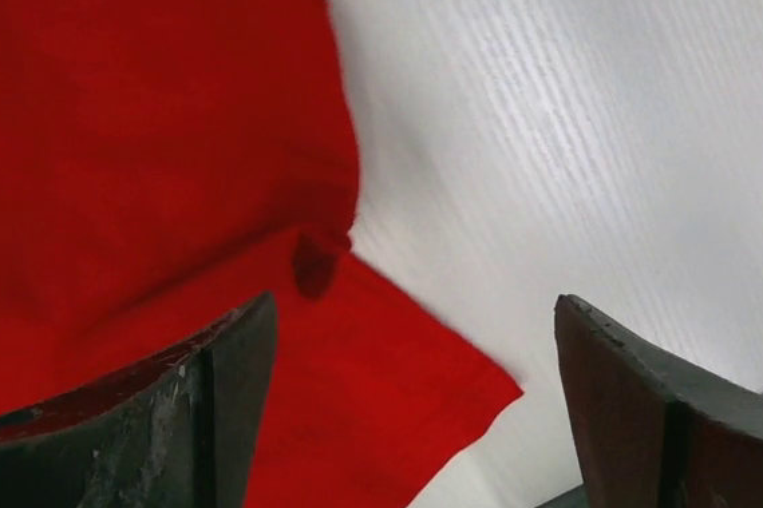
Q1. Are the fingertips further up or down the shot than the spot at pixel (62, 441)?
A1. Up

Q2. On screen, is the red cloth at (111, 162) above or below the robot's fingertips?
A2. Above

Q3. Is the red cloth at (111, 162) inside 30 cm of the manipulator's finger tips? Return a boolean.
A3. True

